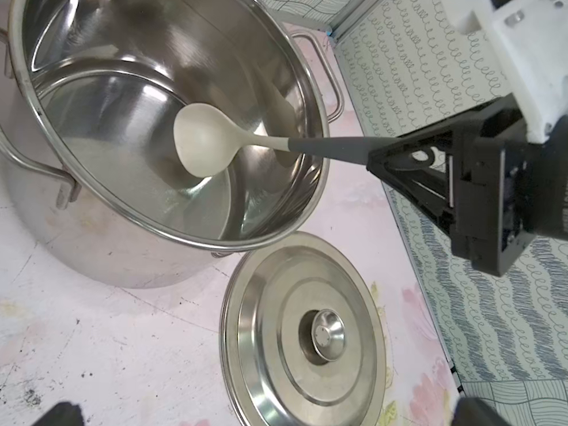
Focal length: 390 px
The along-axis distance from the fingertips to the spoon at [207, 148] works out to 34.9 cm.
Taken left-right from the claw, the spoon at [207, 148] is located 6.6 cm to the left.
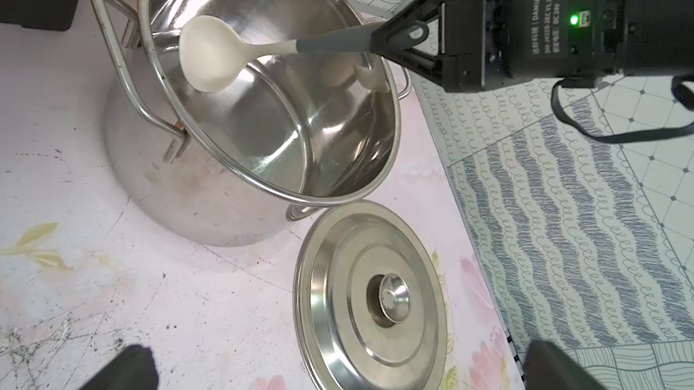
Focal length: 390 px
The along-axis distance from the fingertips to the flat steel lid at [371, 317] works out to 27.8 cm.
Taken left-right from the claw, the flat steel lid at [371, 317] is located 4.0 cm to the right.
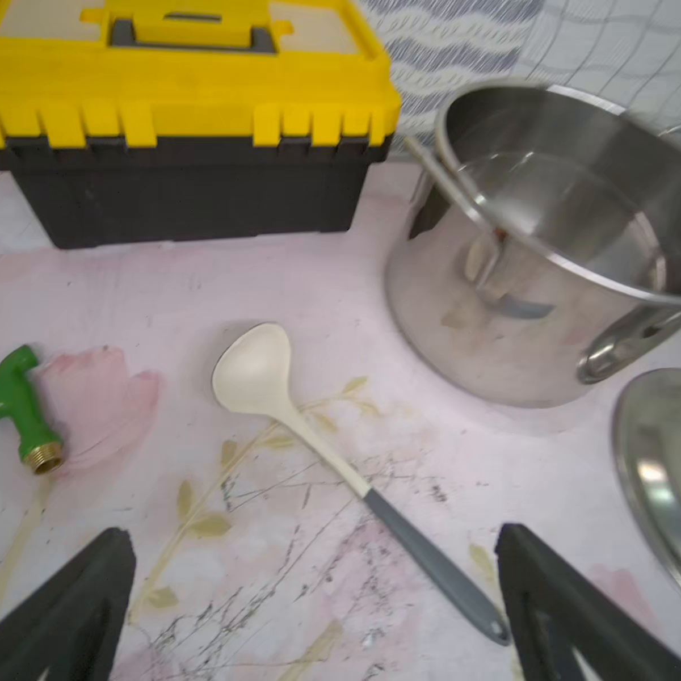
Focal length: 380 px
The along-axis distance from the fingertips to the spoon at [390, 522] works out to 14.2 cm.
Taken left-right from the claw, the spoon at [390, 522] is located 6.0 cm to the right.
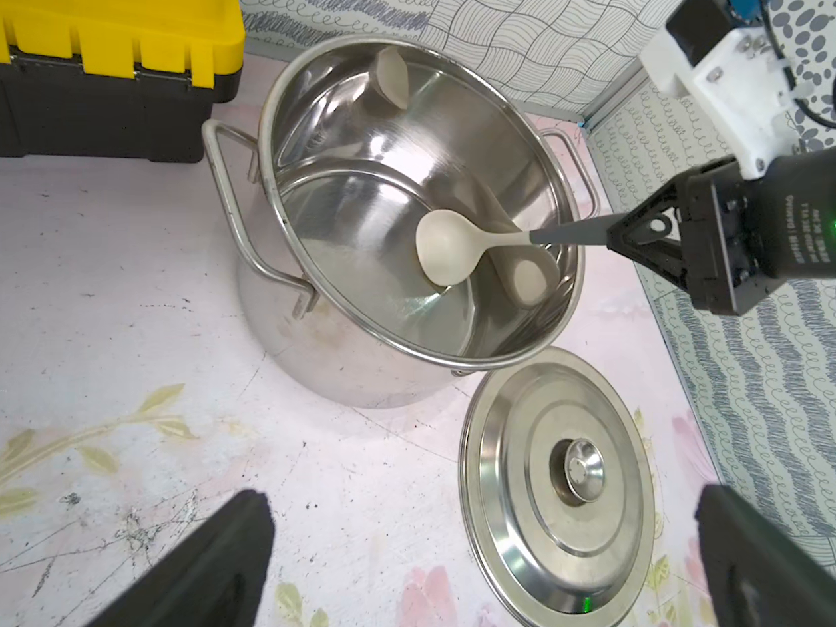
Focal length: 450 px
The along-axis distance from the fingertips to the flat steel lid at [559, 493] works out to 24.4 cm.
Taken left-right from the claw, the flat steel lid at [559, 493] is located 7.8 cm to the right.
